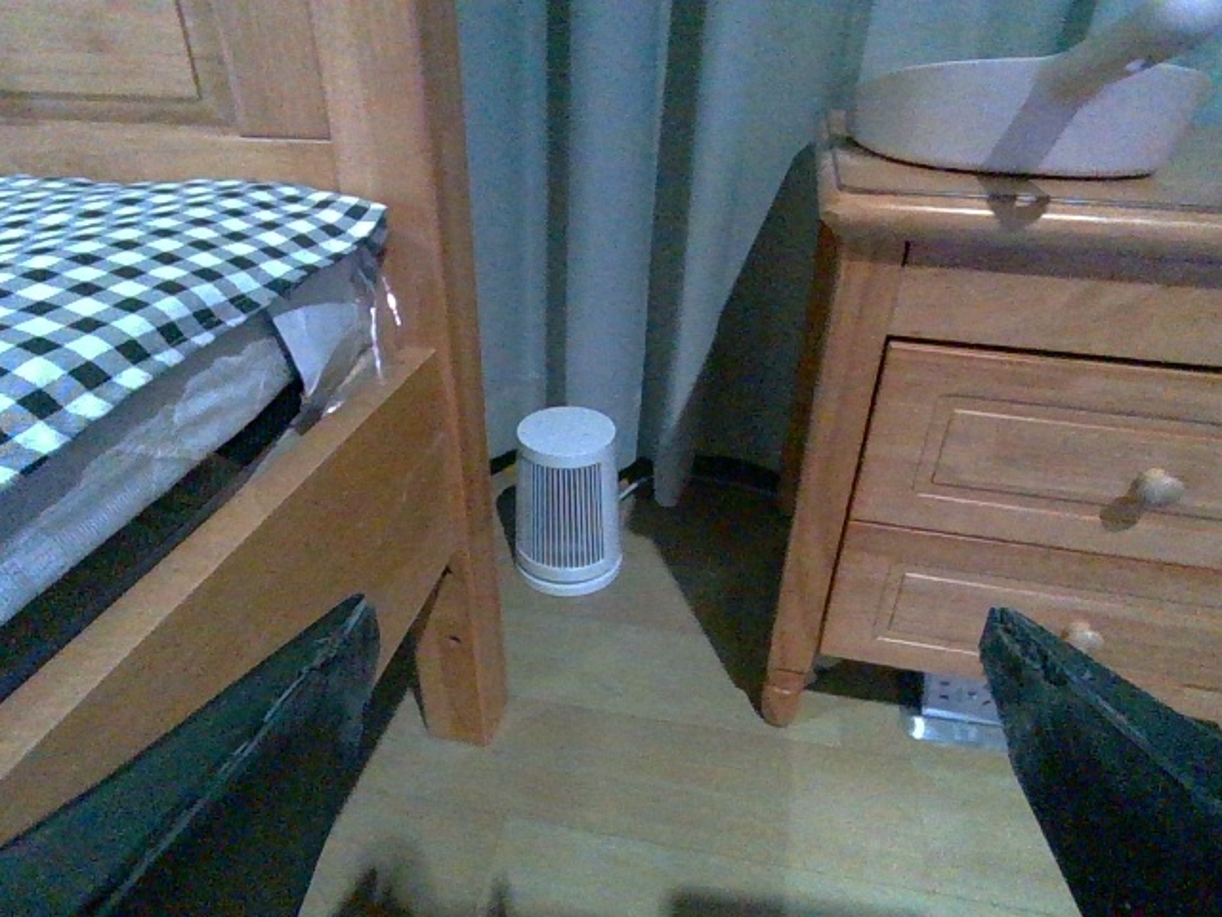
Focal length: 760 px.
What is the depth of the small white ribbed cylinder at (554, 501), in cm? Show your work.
Actual size ≈ 11.8 cm
Endpoints: (516, 501), (619, 501)
Apparent size = 619 - 516 = 103 px
Distance = focal length · actual size / apparent size = 760 · 11.8 / 103 = 87.1 cm
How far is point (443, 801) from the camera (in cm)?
64.5
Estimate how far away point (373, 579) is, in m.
0.403
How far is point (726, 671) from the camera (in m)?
0.768
